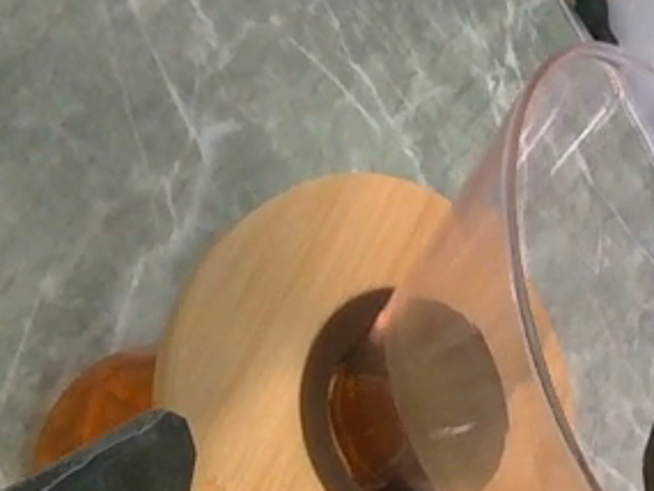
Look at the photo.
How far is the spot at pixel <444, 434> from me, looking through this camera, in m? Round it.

0.20 metres

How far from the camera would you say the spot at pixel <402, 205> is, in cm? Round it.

25 centimetres

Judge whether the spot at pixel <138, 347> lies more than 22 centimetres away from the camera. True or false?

true

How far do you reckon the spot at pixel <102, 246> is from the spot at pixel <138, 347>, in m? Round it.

0.04 metres

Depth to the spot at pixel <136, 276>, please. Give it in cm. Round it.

36 centimetres

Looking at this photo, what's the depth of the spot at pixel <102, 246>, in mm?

360 millimetres

